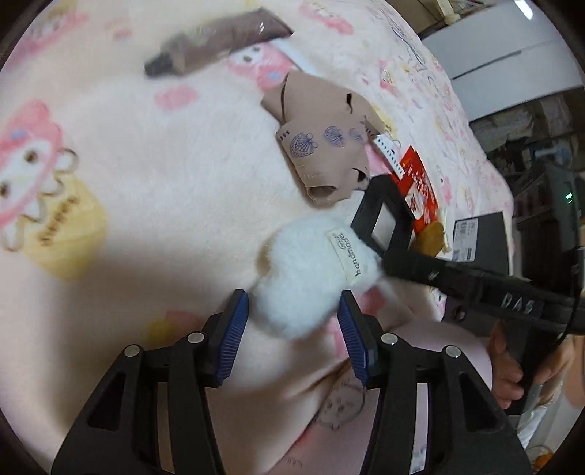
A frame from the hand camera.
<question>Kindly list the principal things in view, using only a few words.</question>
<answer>Patterned fabric, white fluffy item, brown patterned item, black box, gripper, hand</answer>
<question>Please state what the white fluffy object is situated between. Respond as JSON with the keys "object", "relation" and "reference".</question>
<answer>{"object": "white fluffy object", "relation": "between", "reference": "black gripper fingers"}</answer>
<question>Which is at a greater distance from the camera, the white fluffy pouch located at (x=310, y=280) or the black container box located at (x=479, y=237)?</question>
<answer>the black container box</answer>
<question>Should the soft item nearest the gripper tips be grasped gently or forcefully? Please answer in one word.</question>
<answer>Gently</answer>
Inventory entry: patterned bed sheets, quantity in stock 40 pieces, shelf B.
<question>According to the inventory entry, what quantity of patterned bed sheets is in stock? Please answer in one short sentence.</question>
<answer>The quantity in stock is 40 pieces.</answer>
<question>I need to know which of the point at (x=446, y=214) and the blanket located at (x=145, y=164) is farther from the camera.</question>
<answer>the point at (x=446, y=214)</answer>
